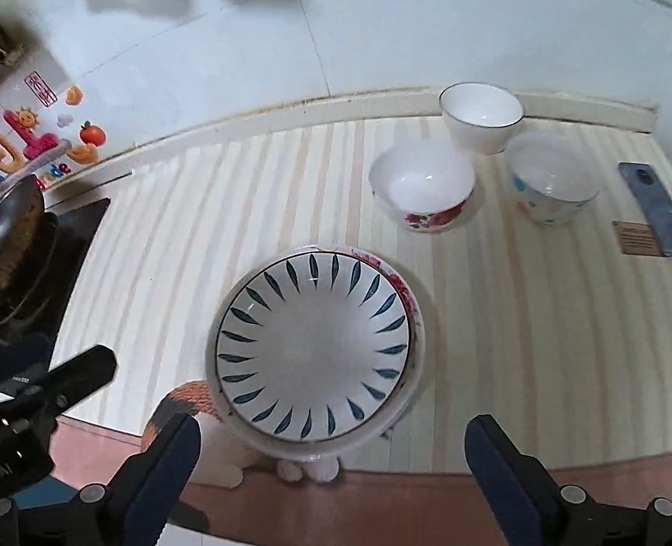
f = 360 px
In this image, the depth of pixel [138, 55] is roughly 0.418 m.
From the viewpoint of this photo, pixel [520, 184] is 0.338 m away.
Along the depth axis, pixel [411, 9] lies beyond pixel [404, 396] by 0.092 m.
